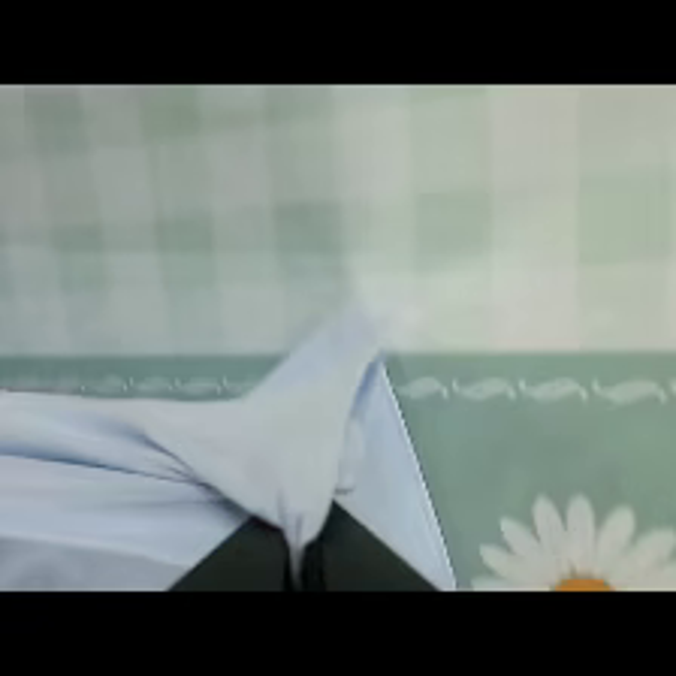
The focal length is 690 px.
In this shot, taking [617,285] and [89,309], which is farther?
[89,309]

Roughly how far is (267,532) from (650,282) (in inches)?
10.03

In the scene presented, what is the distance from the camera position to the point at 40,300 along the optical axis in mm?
453

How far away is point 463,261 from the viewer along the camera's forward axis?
0.354 metres

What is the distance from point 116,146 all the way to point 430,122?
183 mm

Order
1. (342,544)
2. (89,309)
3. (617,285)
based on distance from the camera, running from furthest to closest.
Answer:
(89,309) → (617,285) → (342,544)

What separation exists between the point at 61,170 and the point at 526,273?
0.278 metres

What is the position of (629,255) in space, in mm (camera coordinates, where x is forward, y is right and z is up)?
(328, 159, 58)

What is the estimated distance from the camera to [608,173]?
323 millimetres

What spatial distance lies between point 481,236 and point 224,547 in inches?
9.84

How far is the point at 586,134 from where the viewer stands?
1.056 feet

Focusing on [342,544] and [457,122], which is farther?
[457,122]

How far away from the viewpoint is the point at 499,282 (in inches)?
13.77

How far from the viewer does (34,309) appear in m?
0.457

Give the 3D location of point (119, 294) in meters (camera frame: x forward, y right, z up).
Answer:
(0.432, -0.108, 0.052)

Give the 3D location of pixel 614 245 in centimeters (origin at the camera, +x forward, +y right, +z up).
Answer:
(32.9, 15.2, 6.2)

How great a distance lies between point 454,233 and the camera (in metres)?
0.353

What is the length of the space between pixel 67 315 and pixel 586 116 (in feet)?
1.048

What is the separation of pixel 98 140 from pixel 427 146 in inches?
7.62

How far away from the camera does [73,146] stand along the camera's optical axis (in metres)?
0.415

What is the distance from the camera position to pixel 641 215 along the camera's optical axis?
0.323 metres

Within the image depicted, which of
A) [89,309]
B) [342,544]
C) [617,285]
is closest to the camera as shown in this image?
[342,544]

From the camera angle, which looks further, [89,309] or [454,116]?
[89,309]
